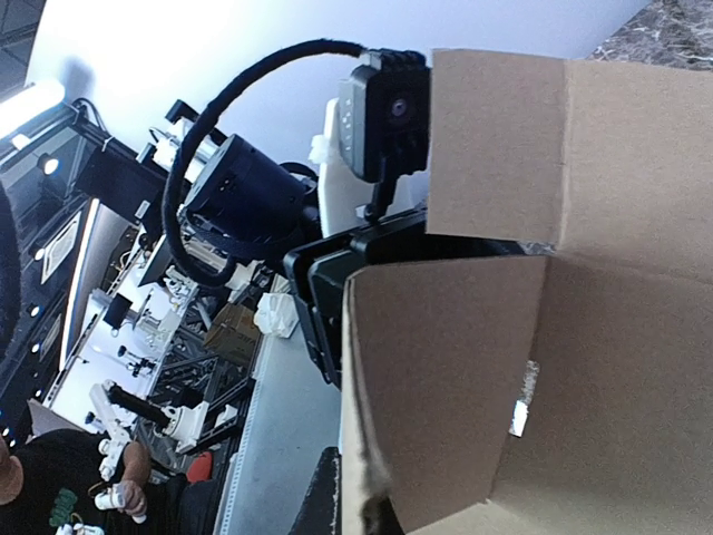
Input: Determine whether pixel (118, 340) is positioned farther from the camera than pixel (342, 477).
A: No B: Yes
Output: B
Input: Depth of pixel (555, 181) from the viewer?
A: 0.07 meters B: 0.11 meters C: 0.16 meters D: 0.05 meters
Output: B
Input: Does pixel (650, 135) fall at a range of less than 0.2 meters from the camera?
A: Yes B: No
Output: A
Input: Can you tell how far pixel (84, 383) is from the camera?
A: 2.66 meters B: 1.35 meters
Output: A
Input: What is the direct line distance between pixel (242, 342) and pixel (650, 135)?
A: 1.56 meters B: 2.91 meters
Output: B
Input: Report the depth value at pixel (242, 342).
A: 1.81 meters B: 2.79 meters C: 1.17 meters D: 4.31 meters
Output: B
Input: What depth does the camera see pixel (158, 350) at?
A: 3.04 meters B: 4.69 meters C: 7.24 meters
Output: A
